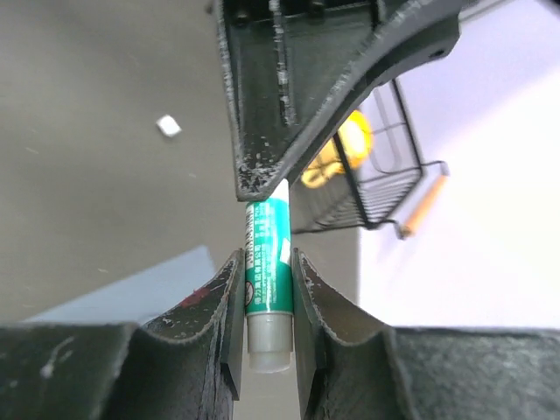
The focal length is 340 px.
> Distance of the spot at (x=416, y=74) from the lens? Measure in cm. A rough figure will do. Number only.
78
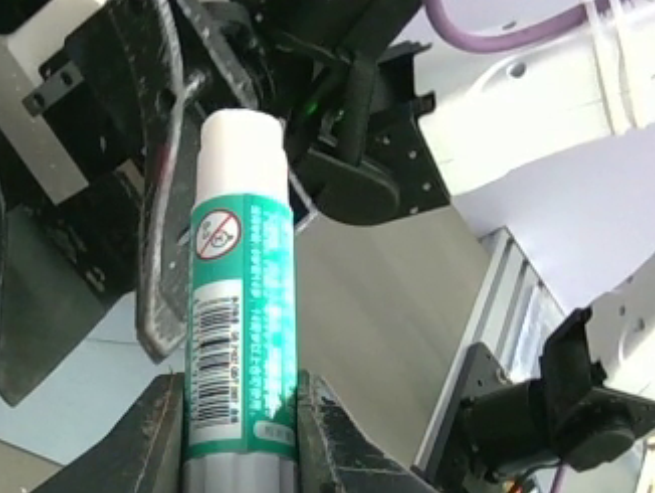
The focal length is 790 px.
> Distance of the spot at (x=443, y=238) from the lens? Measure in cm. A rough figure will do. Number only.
76
